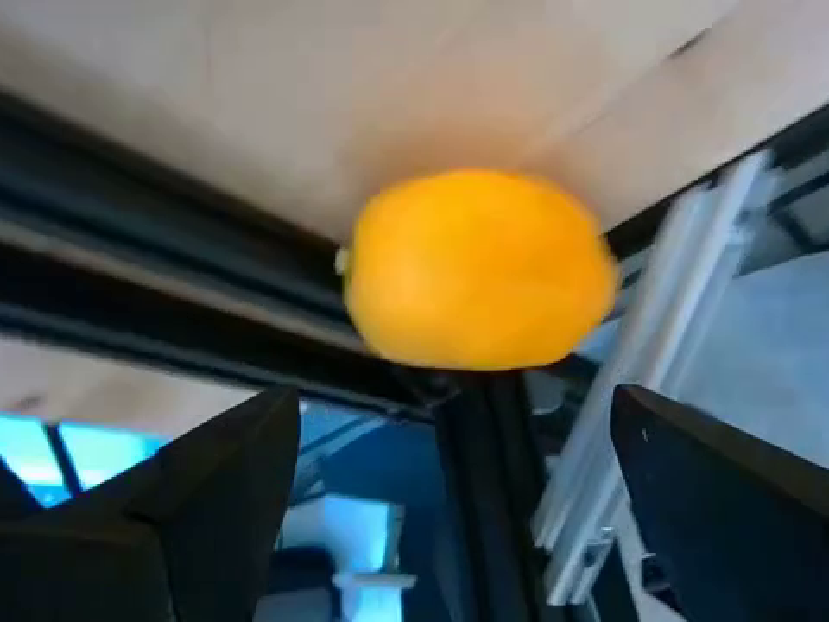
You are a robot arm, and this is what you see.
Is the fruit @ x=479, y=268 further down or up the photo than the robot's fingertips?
up
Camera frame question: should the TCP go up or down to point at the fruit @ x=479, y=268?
up
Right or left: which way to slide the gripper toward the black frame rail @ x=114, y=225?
left
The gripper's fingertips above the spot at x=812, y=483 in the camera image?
yes
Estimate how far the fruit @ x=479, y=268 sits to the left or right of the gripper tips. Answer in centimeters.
right: 0.7
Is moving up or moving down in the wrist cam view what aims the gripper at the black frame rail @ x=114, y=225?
up
